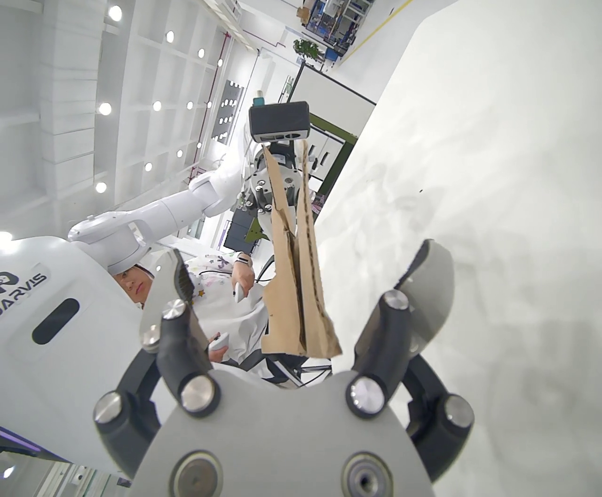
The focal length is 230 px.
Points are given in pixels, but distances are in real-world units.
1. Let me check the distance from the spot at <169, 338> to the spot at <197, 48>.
721.9 cm
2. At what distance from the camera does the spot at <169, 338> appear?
7.2 cm
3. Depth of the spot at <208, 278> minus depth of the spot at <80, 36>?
-215.7 cm
